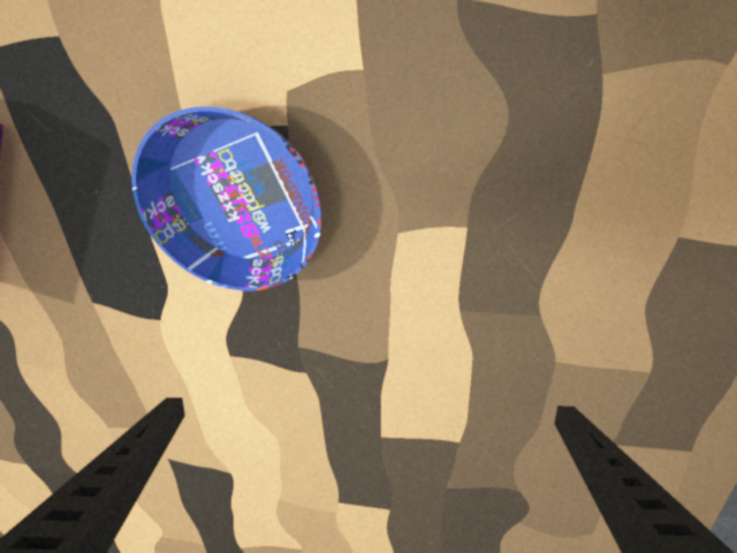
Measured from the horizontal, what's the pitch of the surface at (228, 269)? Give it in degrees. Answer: 68
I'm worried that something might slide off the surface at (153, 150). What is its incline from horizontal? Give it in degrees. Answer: 69
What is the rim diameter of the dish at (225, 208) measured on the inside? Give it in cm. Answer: 10.5
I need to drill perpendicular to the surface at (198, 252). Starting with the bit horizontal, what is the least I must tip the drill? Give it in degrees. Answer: 23
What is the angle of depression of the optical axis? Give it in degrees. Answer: 58
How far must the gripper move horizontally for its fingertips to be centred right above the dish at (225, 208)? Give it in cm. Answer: 10.5
